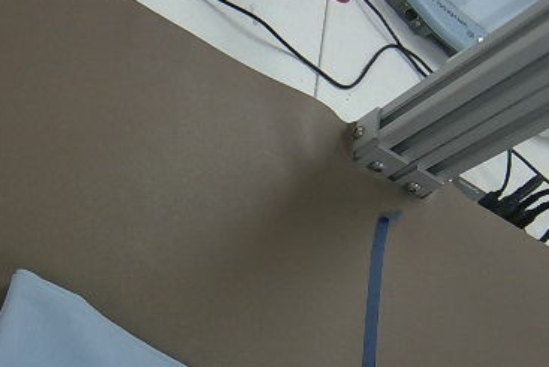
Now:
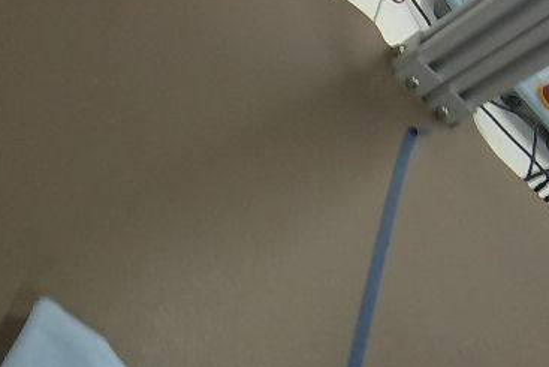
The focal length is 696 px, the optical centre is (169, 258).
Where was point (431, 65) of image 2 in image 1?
[394, 149]
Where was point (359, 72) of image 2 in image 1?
[319, 169]
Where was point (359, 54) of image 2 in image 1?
[314, 145]
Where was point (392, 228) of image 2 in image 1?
[379, 347]
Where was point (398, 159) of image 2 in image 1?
[374, 259]
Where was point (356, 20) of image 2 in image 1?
[306, 103]
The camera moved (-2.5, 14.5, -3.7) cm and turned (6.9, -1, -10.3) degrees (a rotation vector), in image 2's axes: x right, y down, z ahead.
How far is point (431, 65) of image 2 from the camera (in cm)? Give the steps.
Match in image 1: (394, 149)
Lens distortion: small
With the camera's turn undone = (394, 149) rotated by (-6.9, 1, 10.3) degrees = (414, 276)
Disparity in y = 276 - 65 = 211 px
Pixels from centre = 276 - 258 = 18 px
Depth = (focal length * move down - pixels from centre * move ahead) / disparity = (696 * 14.5 - 18 * (-3.7)) / 211 = (10092 - (-66.6)) / 211 = 10158.6 / 211 = 48.1 cm
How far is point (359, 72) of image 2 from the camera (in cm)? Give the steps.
Match in image 1: (319, 169)
Lens distortion: small
With the camera's turn undone = (319, 169) rotated by (-6.9, 1, 10.3) degrees = (337, 282)
Disparity in y = 282 - 72 = 210 px
Pixels from centre = 282 - 258 = 24 px
Depth = (focal length * move down - pixels from centre * move ahead) / disparity = (696 * 14.5 - 24 * (-3.7)) / 210 = (10092 - (-88.8)) / 210 = 10180.8 / 210 = 48.5 cm
